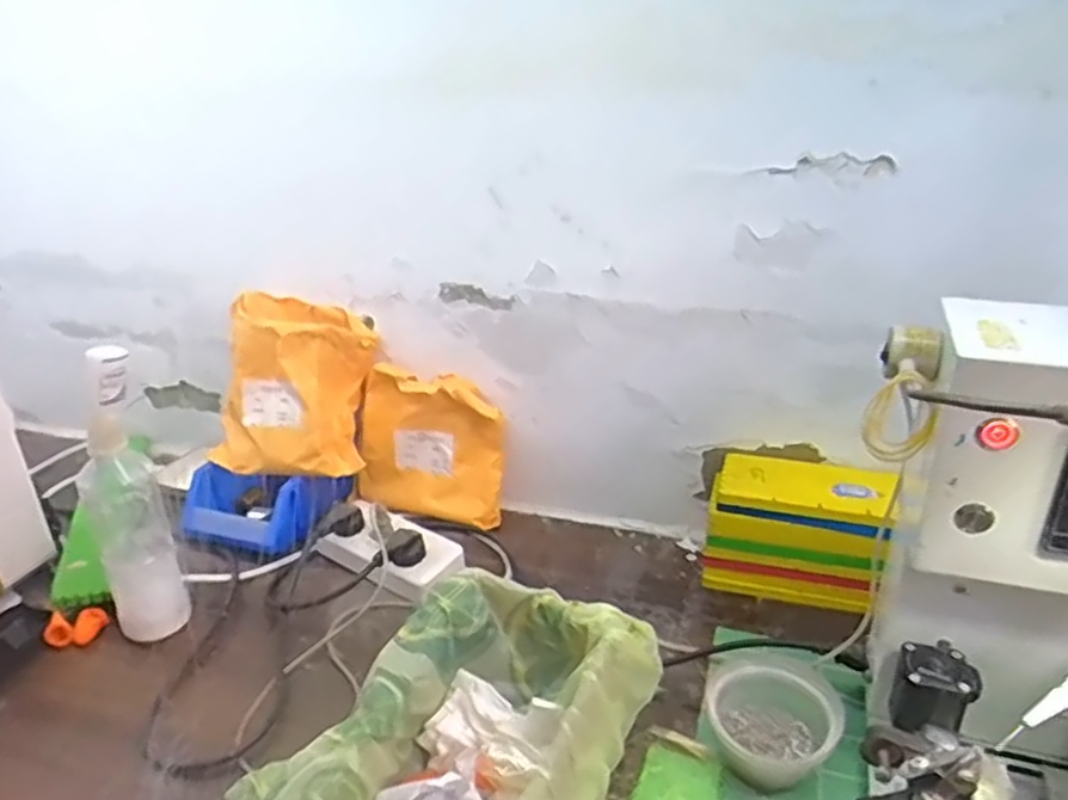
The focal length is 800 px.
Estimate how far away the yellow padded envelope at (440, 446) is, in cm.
88.1
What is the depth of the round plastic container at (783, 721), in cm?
61.5
